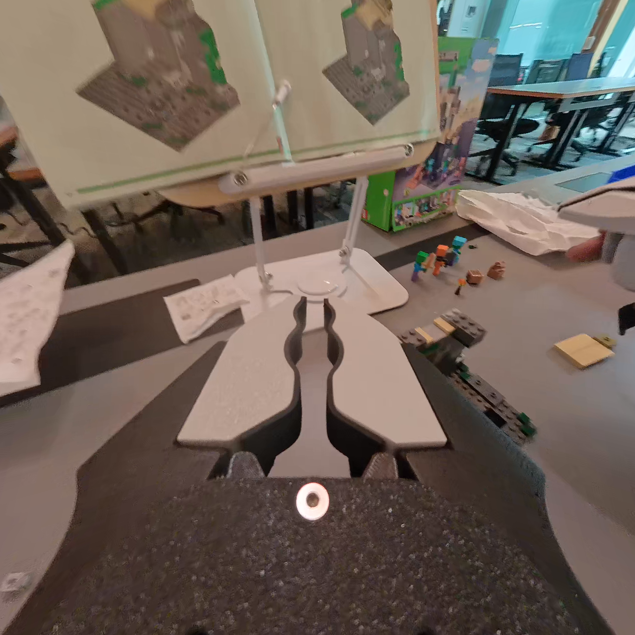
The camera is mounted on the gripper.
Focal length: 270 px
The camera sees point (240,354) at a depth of 0.088 m.
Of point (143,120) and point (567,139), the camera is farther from point (567,139).
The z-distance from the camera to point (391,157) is 0.280 m.
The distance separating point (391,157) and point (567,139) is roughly 4.331 m.
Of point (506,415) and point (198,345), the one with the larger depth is point (198,345).
